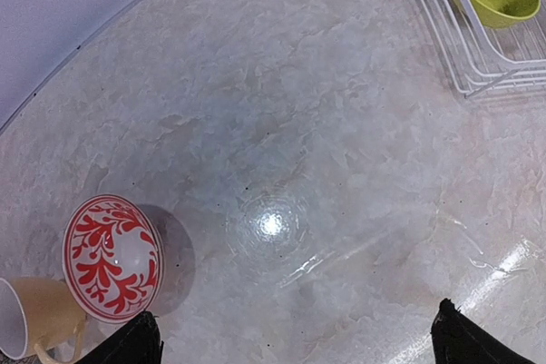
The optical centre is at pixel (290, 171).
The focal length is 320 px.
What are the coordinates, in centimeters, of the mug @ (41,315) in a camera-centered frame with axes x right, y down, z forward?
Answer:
-23.3, 13.4, 21.3
